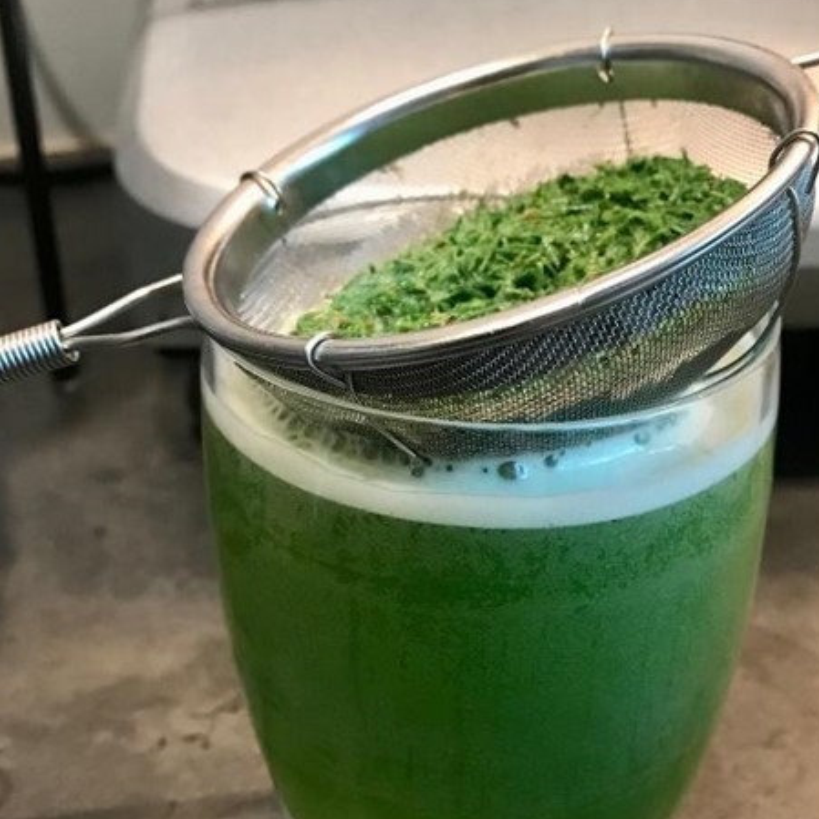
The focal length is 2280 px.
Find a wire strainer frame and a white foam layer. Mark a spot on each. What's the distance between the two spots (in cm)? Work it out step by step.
Wire strainer frame: pixel (480, 106), depth ≈ 37.4 cm
White foam layer: pixel (533, 487), depth ≈ 30.6 cm
Difference in the image plane ≈ 6.3 cm
Depth difference = 37.4 - 30.6 = 6.8 cm
Distance = √(difference in the image plane² + depth difference²) = √(6.3² + 6.8²) = 9.3 cm
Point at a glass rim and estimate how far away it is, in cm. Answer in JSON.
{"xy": [597, 424], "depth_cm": 30.1}
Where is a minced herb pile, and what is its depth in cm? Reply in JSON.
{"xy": [529, 248], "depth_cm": 32.5}
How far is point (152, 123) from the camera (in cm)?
46.3
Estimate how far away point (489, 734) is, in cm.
32.4
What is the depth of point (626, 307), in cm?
29.7
